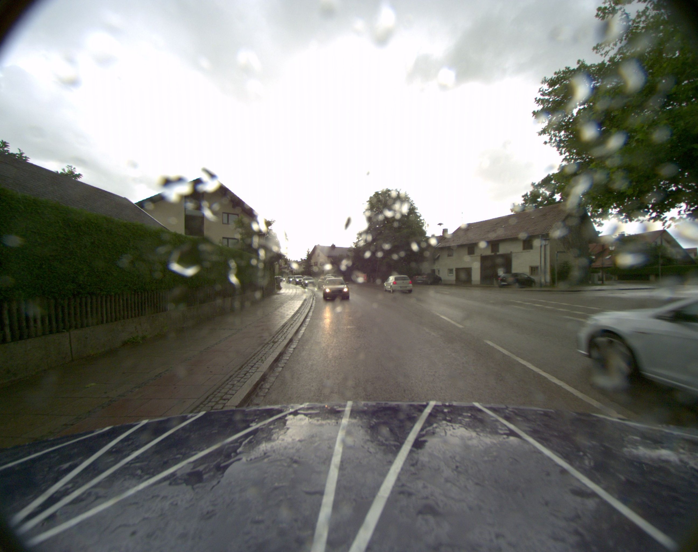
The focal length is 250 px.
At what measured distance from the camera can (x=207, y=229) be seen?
27.7 meters

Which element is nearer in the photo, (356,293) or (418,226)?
(356,293)

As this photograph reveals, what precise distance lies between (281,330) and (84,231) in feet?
14.9

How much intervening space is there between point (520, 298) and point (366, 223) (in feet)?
88.2

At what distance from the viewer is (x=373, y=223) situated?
123 feet

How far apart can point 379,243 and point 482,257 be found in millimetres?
13369

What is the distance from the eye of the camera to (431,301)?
14.0 m

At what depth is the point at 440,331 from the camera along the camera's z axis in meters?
6.98

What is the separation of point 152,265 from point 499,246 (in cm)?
3162

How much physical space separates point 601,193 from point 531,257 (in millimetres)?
18587

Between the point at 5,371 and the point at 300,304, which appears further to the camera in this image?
the point at 300,304

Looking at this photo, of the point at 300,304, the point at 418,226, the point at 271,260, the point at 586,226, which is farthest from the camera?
the point at 418,226

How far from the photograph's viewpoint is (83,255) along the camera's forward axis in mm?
4230

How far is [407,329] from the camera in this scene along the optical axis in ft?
24.3

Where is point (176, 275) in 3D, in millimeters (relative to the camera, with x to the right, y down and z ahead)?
(-4713, -82, 6633)

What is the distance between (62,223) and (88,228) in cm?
38

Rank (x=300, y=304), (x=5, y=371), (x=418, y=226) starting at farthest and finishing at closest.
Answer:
(x=418, y=226)
(x=300, y=304)
(x=5, y=371)

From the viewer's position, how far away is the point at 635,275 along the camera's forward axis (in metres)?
35.0

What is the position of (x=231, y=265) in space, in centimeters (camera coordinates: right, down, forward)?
(-510, -57, 1056)

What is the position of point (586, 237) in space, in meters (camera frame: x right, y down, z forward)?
(27.30, -4.81, 28.29)

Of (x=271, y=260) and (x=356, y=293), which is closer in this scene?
(x=271, y=260)

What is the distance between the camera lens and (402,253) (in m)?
35.8

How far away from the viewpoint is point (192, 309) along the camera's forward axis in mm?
7505
